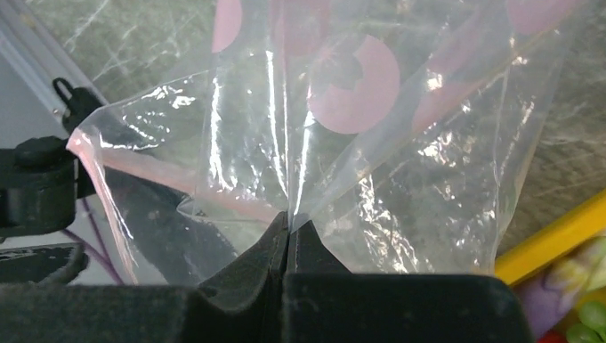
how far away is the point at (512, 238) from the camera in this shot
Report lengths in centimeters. 30.6 centimeters
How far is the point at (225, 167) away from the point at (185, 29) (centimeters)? 25.8 centimeters
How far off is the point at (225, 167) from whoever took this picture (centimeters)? 19.9 centimeters
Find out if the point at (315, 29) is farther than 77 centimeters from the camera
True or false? false
